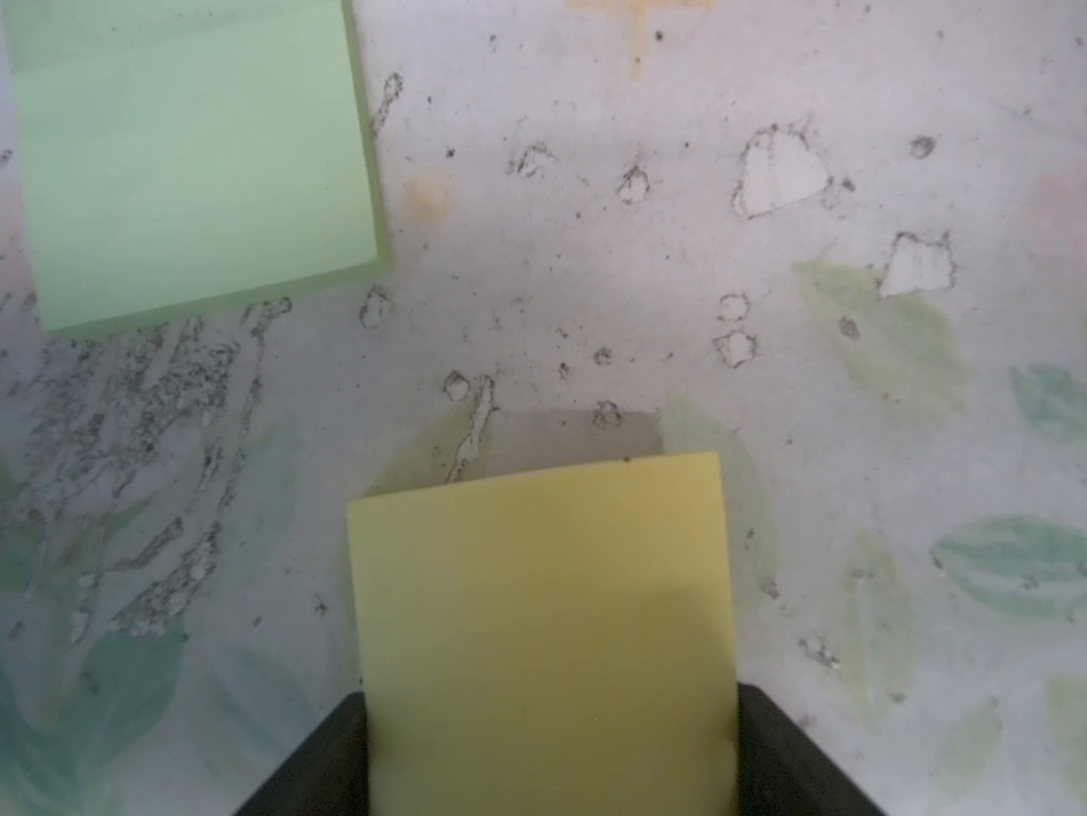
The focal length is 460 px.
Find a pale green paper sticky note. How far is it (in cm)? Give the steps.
Pixel: (195, 151)
Edges: (21, 171), (367, 129)
Size in the image = √((367 - 21)² + (171 - 129)²) = 349 px
Real size ≈ 7.9 cm
Depth = focal length × real size / size in the image = 460 × 7.9 / 349 = 10.4 cm
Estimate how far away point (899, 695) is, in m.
0.094
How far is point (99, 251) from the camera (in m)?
0.102
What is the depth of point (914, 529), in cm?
9.5
